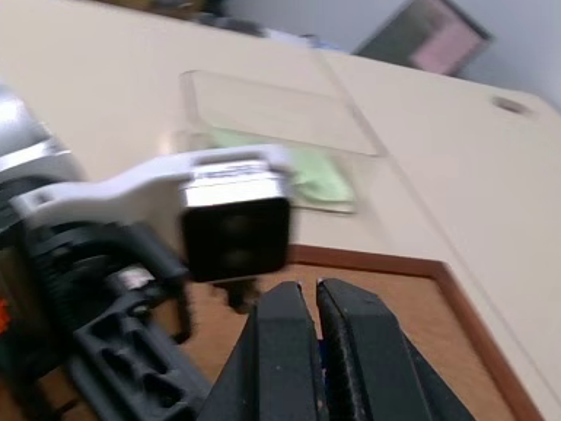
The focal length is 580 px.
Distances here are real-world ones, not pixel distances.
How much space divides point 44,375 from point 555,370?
0.33 m

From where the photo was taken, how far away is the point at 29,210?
0.16 m

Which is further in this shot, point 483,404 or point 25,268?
point 483,404

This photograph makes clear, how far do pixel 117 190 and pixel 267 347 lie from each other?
4.73 inches

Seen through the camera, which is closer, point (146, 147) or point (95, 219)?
point (95, 219)

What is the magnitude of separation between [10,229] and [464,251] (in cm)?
37.2

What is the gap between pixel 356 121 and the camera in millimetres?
611

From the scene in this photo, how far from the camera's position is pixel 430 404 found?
0.227ft

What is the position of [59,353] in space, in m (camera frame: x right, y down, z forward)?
(-0.062, 0.040, 0.155)

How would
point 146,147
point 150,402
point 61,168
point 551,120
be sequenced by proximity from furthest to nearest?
1. point 551,120
2. point 146,147
3. point 61,168
4. point 150,402

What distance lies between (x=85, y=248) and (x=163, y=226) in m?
0.04

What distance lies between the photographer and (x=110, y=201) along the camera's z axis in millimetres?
176

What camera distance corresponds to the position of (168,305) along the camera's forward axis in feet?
0.55

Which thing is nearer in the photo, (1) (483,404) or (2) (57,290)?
(2) (57,290)

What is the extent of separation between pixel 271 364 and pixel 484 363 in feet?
0.97

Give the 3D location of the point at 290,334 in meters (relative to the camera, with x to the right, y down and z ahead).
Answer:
(0.001, 0.016, 0.075)

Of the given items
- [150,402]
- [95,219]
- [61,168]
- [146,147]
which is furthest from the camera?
[146,147]

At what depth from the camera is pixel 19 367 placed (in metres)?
0.15

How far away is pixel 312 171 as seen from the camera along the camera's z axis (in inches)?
18.47

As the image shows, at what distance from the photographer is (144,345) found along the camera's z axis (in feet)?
0.50

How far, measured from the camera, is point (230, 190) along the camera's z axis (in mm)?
182

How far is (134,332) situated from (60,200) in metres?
0.05

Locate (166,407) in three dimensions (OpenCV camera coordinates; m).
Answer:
(-0.030, 0.051, 0.144)
